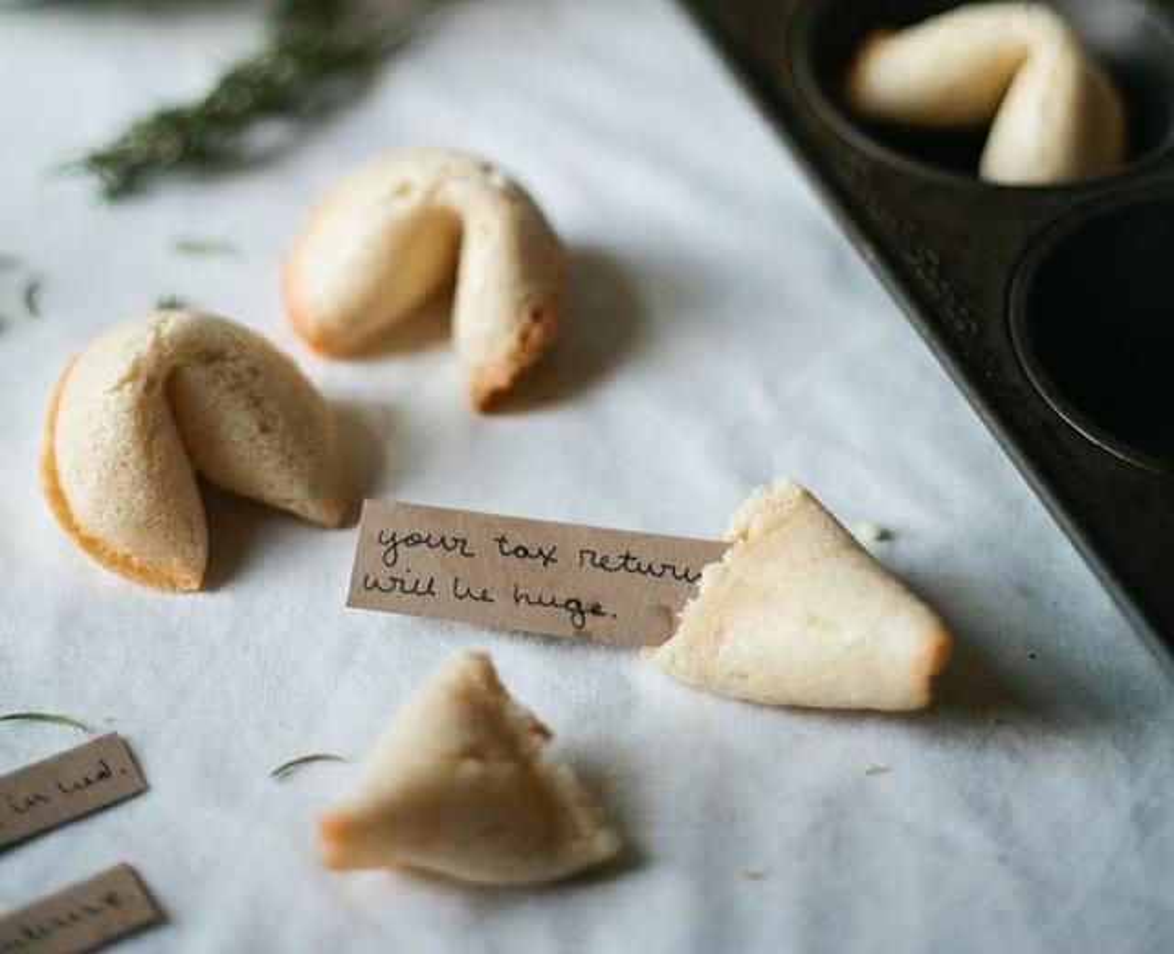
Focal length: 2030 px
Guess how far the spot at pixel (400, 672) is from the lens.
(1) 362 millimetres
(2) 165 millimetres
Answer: 1
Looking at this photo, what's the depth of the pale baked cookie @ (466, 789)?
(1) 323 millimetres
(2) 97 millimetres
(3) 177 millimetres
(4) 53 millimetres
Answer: 1
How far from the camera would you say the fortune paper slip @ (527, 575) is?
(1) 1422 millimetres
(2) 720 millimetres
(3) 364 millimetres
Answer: 3
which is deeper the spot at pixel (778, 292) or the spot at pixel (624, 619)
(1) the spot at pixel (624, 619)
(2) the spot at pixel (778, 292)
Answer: 2
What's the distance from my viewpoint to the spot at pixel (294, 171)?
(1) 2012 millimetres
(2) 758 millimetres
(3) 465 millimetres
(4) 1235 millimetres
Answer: 3
